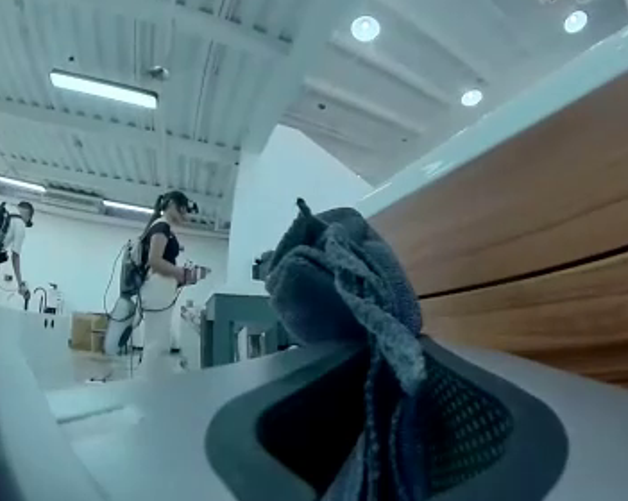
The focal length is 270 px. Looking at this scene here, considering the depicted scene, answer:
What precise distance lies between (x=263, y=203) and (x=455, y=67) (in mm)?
5621

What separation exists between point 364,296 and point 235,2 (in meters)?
2.622

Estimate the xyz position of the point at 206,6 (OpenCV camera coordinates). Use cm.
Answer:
(-102.3, -189.1, 170.5)

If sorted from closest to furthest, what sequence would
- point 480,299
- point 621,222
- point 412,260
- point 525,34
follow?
point 621,222 < point 480,299 < point 412,260 < point 525,34

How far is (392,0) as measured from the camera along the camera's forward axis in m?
3.679

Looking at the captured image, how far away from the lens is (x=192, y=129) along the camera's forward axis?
10.976 feet

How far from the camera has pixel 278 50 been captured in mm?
1987

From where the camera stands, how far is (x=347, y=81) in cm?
587.4

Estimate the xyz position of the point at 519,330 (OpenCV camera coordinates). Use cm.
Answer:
(9.5, 4.3, 10.5)

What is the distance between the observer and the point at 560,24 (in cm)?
279.6

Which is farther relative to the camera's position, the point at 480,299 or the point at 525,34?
the point at 525,34

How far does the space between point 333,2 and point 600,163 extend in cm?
223.8

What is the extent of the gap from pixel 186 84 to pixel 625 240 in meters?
3.449

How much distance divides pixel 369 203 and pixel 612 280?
0.186m

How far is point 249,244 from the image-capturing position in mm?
3390

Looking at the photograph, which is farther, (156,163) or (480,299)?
(156,163)

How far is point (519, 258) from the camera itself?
105mm

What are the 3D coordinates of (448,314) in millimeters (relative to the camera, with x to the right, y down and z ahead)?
(77, 40, 147)

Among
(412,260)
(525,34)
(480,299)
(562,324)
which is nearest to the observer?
(562,324)

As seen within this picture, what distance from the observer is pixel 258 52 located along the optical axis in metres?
1.984

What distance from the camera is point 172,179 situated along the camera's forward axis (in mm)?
4653

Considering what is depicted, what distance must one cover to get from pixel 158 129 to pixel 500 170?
4162mm

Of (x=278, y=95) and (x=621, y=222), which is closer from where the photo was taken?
(x=621, y=222)
